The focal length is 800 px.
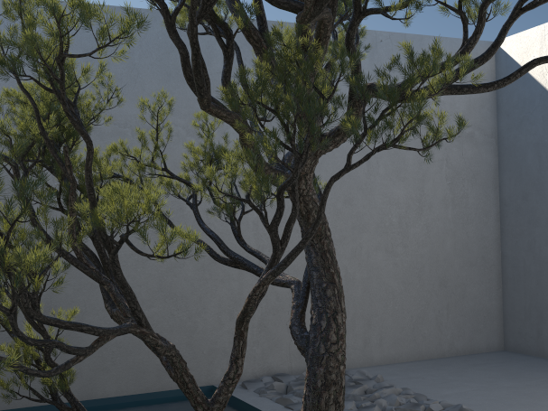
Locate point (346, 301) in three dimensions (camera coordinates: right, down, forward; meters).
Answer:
(0.58, 0.77, 6.38)

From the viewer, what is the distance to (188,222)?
19.4 feet

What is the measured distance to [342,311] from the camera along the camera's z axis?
3.08 meters

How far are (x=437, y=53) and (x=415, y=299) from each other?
4.58 metres

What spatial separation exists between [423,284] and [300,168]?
14.6 ft

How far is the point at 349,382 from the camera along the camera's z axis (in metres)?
5.62

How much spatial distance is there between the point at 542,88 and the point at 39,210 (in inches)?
217

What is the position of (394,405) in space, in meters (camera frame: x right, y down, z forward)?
(0.75, 1.25, 4.94)

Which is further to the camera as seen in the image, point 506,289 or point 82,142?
point 506,289

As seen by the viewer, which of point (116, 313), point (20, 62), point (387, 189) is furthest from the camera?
point (387, 189)

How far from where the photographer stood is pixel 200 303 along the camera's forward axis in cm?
594

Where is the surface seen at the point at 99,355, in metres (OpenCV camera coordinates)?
(-1.21, 1.05, 5.65)

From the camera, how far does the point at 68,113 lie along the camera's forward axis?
2249mm

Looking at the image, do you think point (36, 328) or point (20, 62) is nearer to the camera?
point (20, 62)

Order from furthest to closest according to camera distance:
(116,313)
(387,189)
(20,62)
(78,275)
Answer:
(387,189)
(78,275)
(116,313)
(20,62)

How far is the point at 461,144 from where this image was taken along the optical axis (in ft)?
22.5

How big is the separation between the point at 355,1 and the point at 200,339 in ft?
12.3

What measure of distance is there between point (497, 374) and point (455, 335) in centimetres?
95

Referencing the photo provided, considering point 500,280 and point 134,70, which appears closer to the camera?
point 134,70

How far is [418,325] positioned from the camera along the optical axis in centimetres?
663

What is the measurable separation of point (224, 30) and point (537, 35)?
175 inches

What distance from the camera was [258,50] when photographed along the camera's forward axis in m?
3.03

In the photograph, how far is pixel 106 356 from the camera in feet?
18.6
